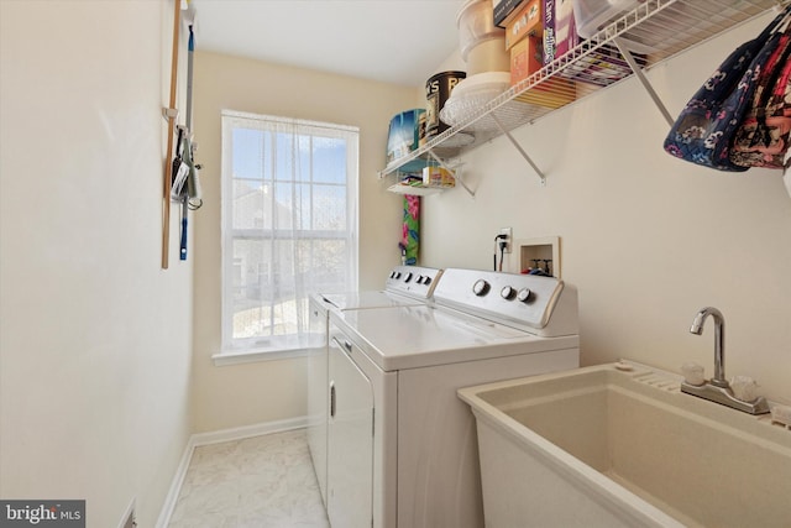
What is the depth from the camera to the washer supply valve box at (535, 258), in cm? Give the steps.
Edges: (516, 256), (561, 256)
Physical span across the view ≈ 21.1 cm
Span in the image = 561 - 516 = 45 px
Focal length ≈ 350 px
Depth = focal length × physical span / span in the image = 350 × 21.1 / 45 = 164.1 cm
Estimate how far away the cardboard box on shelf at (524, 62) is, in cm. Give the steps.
Edges: (541, 37), (511, 84)
Physical span across the view ≈ 19.9 cm
Span in the image = √((541 - 511)² + (84 - 37)²) = 56 px
Depth = focal length × physical span / span in the image = 350 × 19.9 / 56 = 124.4 cm
